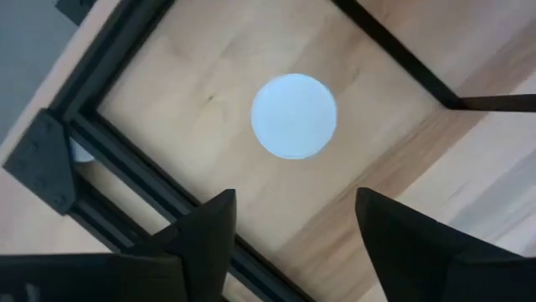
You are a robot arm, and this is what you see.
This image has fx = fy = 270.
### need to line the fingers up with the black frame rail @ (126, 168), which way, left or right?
left

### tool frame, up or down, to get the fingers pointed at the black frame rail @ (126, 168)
down

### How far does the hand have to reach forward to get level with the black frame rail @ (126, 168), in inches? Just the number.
3.7

